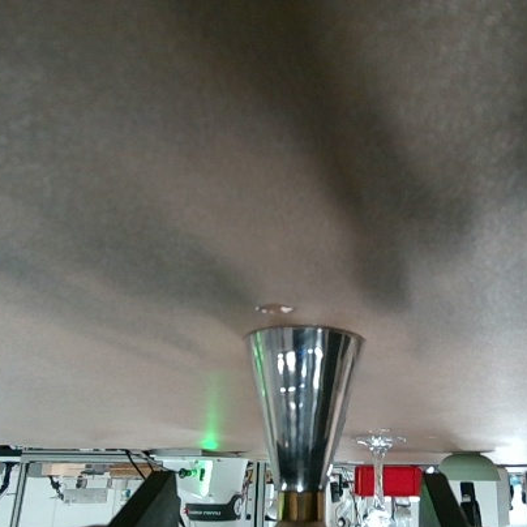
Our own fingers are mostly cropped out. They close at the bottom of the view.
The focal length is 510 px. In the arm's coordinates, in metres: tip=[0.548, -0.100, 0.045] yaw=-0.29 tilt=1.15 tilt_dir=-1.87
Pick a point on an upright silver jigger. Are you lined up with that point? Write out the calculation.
Upright silver jigger: at (303, 390)
Where the gripper would land if it went straight down: (299, 349)
Offset right in the image: about 0.002 m
Offset up in the image: about 0.020 m (as if seen from straight overhead; perspective puts the point's pixel below the landing spot)
Image right, in the arm's axes = (cos(yaw), sin(yaw)) = (cos(-0.29), sin(-0.29)) = (0.958, -0.286)
Image up, in the arm's axes = (-sin(yaw), cos(yaw)) = (0.286, 0.958)
Move = offset right * image right + offset up * image up = 0.002 * (0.958, -0.286) + 0.020 * (0.286, 0.958) = (0.008, 0.019) m
Target = tip + move = (0.548, -0.100) + (0.008, 0.019) = (0.556, -0.081) m
Distance to move = sqrt(0.008^2 + 0.019^2) = 0.021 m
Lined up (within 0.02 m)? 0.021 >= 0.02, so no
